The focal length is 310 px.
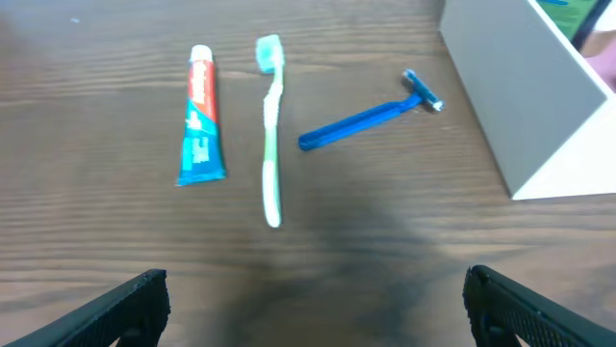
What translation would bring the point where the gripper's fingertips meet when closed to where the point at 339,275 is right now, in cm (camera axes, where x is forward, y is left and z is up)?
(9.3, -1.9, -2.7)

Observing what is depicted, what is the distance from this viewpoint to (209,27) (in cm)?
34.0

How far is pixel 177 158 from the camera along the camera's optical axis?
0.25 meters

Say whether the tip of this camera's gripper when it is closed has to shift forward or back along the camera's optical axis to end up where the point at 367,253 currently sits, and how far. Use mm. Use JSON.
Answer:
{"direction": "forward", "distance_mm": 99}

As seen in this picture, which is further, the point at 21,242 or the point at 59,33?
the point at 59,33

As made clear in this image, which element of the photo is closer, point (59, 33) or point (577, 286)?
point (577, 286)

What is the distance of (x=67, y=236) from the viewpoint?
21.7 cm

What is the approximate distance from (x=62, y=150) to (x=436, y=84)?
323 mm

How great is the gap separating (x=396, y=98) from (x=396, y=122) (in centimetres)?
2.7

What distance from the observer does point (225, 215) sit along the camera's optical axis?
216 mm

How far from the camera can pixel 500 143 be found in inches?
8.34

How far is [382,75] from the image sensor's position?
27.8 centimetres

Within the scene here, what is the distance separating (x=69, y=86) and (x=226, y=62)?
0.517ft

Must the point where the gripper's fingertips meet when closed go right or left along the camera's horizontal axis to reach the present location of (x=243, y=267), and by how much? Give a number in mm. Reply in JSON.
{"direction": "left", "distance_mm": 41}

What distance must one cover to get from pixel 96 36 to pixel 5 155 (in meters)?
0.17

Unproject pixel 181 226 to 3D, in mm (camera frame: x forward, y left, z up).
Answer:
(214, 89, -36)

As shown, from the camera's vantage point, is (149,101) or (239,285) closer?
(239,285)

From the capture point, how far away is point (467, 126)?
240 millimetres

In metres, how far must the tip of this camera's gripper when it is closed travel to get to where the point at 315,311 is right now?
0.10

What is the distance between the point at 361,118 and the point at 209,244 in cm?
14.5

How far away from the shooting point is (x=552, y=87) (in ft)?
0.52

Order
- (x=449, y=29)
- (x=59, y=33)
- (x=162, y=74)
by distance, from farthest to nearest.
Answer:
(x=59, y=33) > (x=162, y=74) > (x=449, y=29)

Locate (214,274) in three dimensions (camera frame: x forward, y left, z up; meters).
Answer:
(0.195, 0.060, -0.063)

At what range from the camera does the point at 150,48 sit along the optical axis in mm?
328

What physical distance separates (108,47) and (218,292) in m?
0.30

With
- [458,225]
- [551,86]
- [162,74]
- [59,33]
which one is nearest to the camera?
[551,86]

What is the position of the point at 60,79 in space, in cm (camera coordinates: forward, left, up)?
(31.2, 25.3, 9.5)
